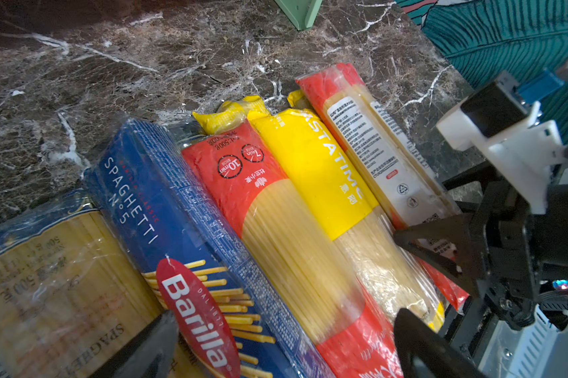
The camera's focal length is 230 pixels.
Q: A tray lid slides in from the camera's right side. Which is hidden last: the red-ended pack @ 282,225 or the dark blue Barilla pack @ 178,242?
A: The dark blue Barilla pack
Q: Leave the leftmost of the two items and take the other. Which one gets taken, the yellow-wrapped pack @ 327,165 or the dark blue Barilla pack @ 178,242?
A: The yellow-wrapped pack
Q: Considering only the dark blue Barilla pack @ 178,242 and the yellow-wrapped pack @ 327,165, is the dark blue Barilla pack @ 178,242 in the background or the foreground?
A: The foreground
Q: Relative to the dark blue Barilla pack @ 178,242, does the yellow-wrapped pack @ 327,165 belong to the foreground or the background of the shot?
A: The background
